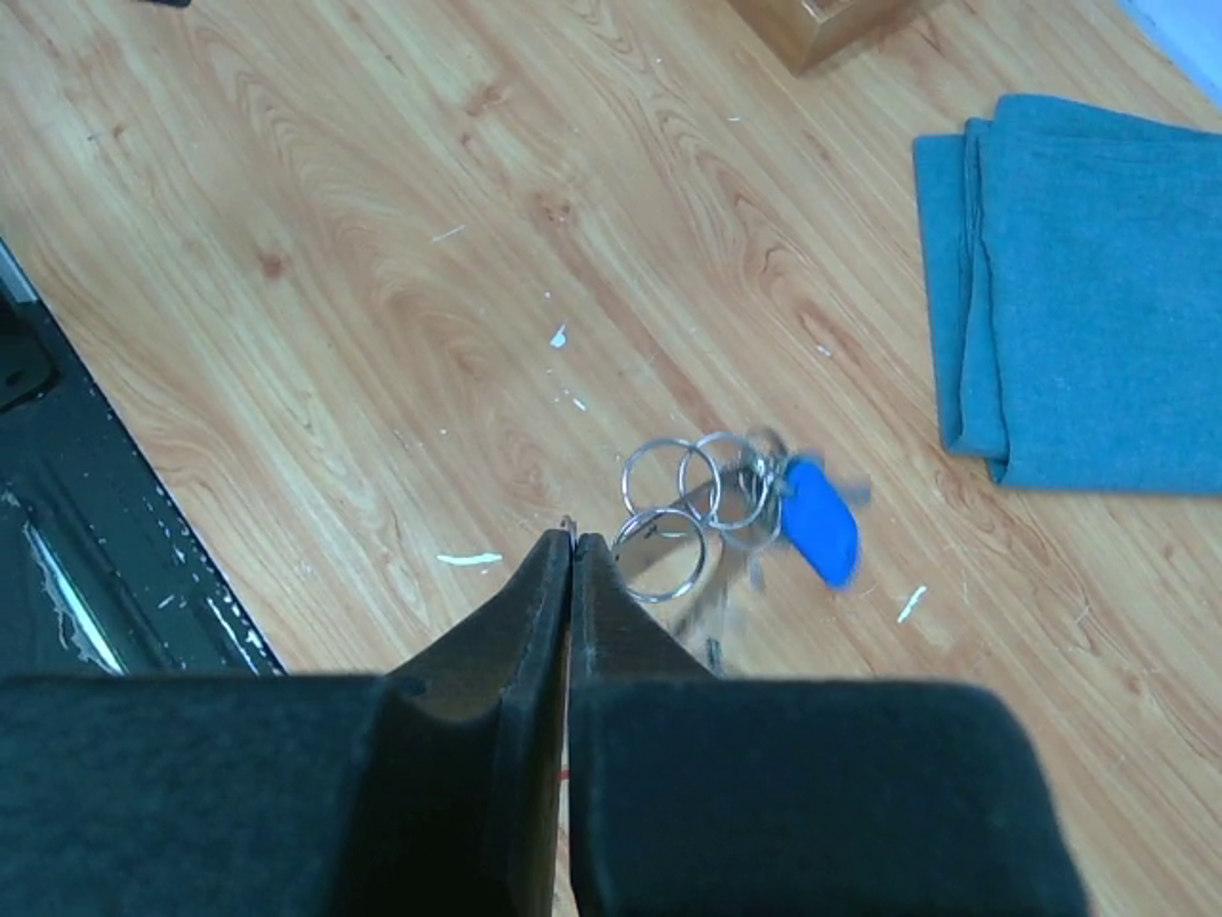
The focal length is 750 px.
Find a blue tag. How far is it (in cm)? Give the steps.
Pixel: (816, 516)
Edges: (785, 478), (855, 571)
Span in pixels = √((855 - 785)² + (571 - 478)²) = 116 px
Physical span ≈ 6.6 cm
Distance from the camera = focal length × physical span / span in pixels = 750 × 6.6 / 116 = 42.7 cm
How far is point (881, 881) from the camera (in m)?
0.03
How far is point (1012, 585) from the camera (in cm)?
42.7
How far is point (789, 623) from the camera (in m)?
0.41
